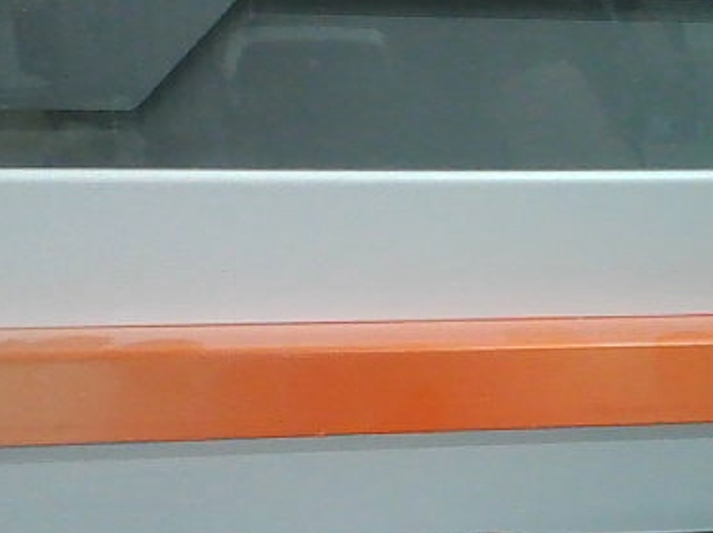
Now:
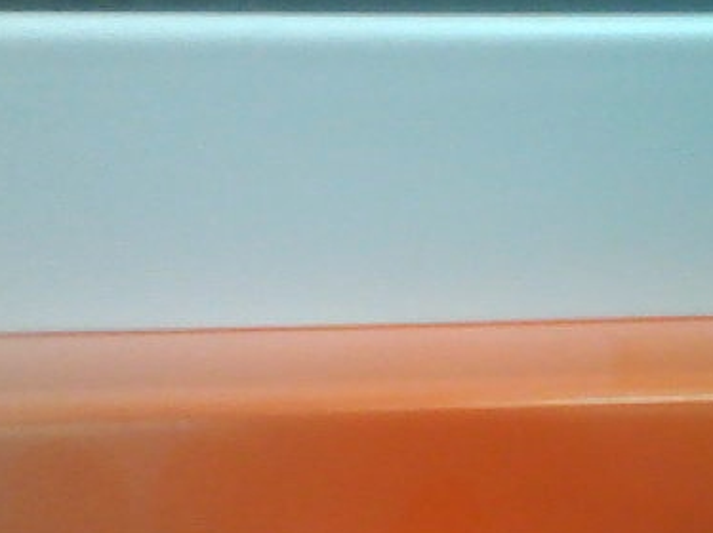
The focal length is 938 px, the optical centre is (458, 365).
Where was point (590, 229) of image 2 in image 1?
[508, 229]
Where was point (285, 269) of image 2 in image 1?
[348, 248]
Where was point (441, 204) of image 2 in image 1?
[430, 215]
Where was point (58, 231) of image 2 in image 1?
[233, 226]
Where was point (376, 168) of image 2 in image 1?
[398, 195]
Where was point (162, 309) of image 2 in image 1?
[282, 269]
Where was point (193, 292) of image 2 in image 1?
[299, 260]
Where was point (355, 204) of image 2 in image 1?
[386, 214]
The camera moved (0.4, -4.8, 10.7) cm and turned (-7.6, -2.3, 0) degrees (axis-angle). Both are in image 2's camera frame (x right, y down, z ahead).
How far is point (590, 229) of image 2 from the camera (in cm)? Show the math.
Match in image 1: (508, 229)
Lens distortion: small
Corrected for the turn = (508, 229) rotated by (7.6, 2.3, 0) degrees = (548, 98)
Parallax in y = 98 - 229 = -131 px
Pixels from centre = 98 - 365 = -267 px
Depth = (focal length * move down - pixels from centre * move ahead) / parallax = (938 * (-4.8) - (-267) * 10.7) / (-131) = (-4502.4 - (-2856.9)) / (-131) = -1645.5 / (-131) = 12.6 cm
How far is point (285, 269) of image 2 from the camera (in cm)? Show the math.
Match in image 1: (348, 248)
Lens distortion: small
Corrected for the turn = (348, 248) rotated by (7.6, 2.3, 0) degrees = (384, 119)
Parallax in y = 119 - 269 = -150 px
Pixels from centre = 119 - 365 = -246 px
Depth = (focal length * move down - pixels from centre * move ahead) / parallax = (938 * (-4.8) - (-246) * 10.7) / (-150) = (-4502.4 - (-2632.2)) / (-150) = -1870.2 / (-150) = 12.5 cm
